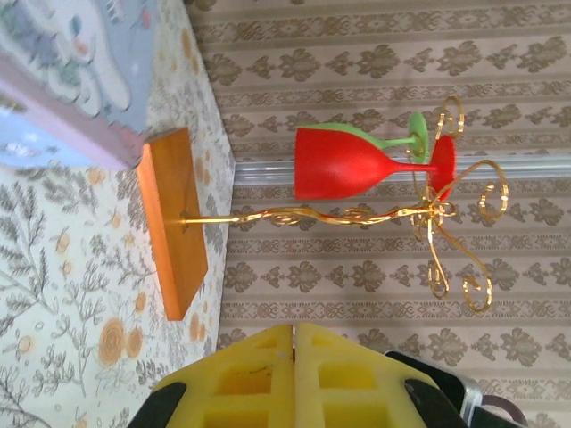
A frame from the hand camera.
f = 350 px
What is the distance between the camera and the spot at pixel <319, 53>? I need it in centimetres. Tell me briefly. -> About 57.8 centimetres.
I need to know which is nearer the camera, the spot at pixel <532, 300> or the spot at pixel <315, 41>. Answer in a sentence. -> That would be the spot at pixel <315, 41>.
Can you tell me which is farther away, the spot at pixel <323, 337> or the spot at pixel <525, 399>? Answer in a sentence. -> The spot at pixel <525, 399> is the more distant one.
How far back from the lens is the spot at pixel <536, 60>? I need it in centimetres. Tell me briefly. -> Around 58.1 centimetres.
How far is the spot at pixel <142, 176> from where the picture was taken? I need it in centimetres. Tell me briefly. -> 34.7 centimetres, roughly.
